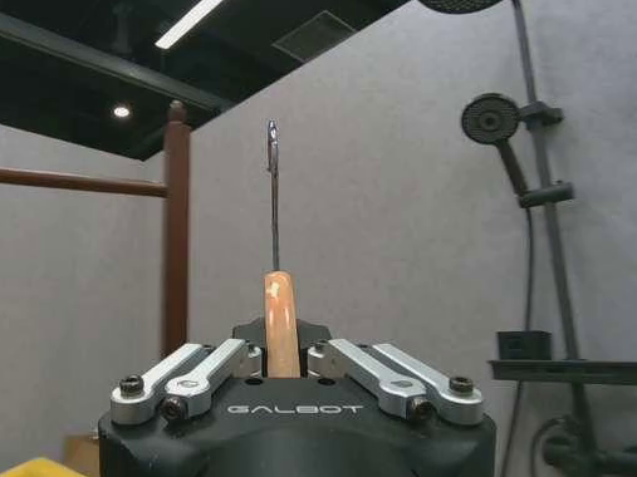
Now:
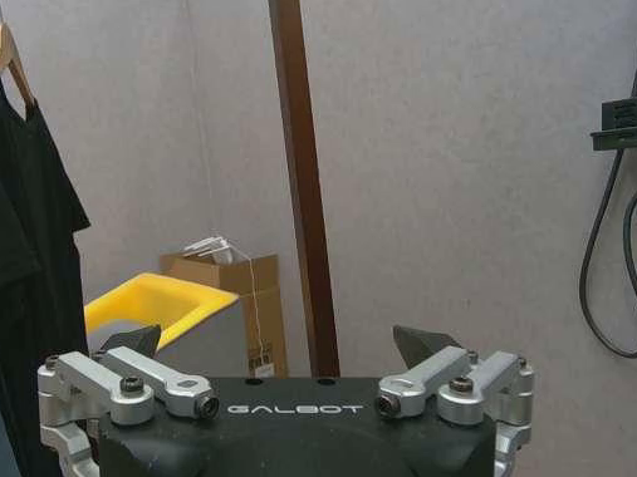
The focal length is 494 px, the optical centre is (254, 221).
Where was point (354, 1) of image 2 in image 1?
[287, 204]
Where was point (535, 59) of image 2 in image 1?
[440, 279]
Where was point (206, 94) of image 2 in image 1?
[148, 268]
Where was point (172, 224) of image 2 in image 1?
[88, 400]
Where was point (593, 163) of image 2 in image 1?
[495, 392]
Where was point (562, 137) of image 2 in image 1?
[467, 358]
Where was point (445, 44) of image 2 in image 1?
[363, 253]
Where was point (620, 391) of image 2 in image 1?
out of view
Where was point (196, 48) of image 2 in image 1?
[146, 223]
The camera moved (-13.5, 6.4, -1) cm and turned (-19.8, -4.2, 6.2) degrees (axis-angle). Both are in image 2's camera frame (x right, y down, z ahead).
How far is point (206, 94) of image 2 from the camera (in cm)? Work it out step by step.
Same point in image 1: (148, 268)
Lens distortion: small
With the camera's turn undone = (148, 268) rotated by (19.8, 4.2, -6.2) degrees = (180, 105)
Shift in x = 180 - 206 = -26 px
Pixels from centre = 180 - 254 = -74 px
Depth = (focal length * move right - pixels from centre * move ahead) / shift = (494 * (-13.5) - (-74) * (-1)) / (-26) = (-6669 - 74) / (-26) = -6743 / (-26) = 259.3 cm
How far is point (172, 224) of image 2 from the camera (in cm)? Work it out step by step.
Same point in image 1: (88, 400)
Lens distortion: small
With the camera's turn undone = (88, 400) rotated by (19.8, 4.2, -6.2) degrees = (146, 234)
Shift in x = 146 - 172 = -26 px
Pixels from centre = 146 - 254 = -108 px
Depth = (focal length * move right - pixels from centre * move ahead) / shift = (494 * (-13.5) - (-108) * (-1)) / (-26) = (-6669 - 108) / (-26) = -6777 / (-26) = 260.7 cm
